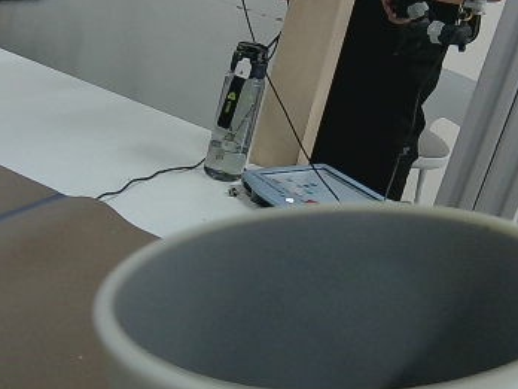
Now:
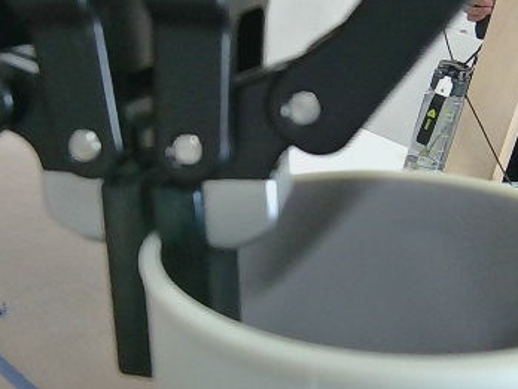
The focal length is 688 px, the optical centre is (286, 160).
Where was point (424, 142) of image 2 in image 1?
[226, 125]
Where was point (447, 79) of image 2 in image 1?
[246, 61]
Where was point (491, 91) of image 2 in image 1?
[293, 74]
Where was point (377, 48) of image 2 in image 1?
moved
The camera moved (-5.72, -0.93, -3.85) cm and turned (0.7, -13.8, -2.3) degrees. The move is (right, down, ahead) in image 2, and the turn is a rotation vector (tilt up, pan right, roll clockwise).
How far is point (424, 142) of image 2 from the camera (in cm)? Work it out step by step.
Same point in image 1: (226, 125)
Lens distortion: small
Corrected for the turn = (226, 125) rotated by (-0.7, 13.8, 2.3) degrees = (394, 134)
Disparity in x = 394 - 424 = -30 px
Pixels from centre = 394 - 286 = 108 px
Depth = (focal length · move right - pixels from centre · move ahead) / disparity = (688 · (-5.72) - 108 · (-3.85)) / (-30) = (-3935.36 - (-415.8)) / (-30) = -3519.56 / (-30) = 117.3 cm
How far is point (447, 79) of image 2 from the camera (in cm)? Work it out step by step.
Same point in image 1: (246, 61)
Lens distortion: small
Corrected for the turn = (246, 61) rotated by (-0.7, 13.8, 2.3) degrees = (417, 70)
Disparity in x = 417 - 447 = -30 px
Pixels from centre = 417 - 286 = 131 px
Depth = (focal length · move right - pixels from centre · move ahead) / disparity = (688 · (-5.72) - 131 · (-3.85)) / (-30) = (-3935.36 - (-504.35)) / (-30) = -3431.01 / (-30) = 114.4 cm
